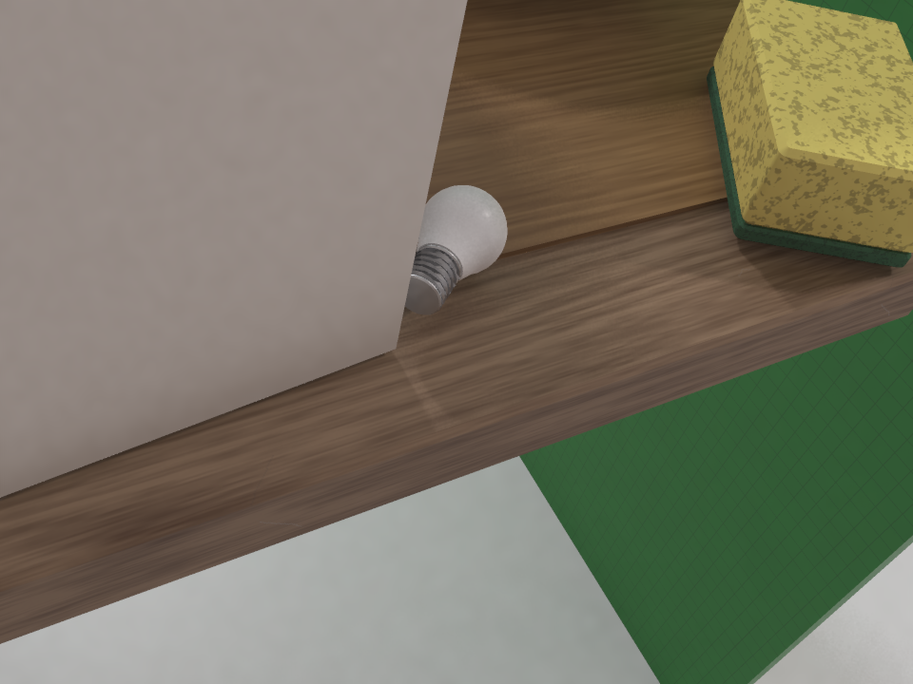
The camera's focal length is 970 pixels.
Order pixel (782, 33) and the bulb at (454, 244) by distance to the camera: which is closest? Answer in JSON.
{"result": "bulb at (454, 244)"}
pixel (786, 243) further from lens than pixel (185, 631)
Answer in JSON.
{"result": false}
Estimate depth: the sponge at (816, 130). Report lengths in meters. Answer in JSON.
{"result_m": 0.293}
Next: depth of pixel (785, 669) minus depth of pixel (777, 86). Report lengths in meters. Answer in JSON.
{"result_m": 0.778}
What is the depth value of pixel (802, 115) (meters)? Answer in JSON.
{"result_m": 0.297}
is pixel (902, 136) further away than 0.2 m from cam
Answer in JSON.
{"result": true}
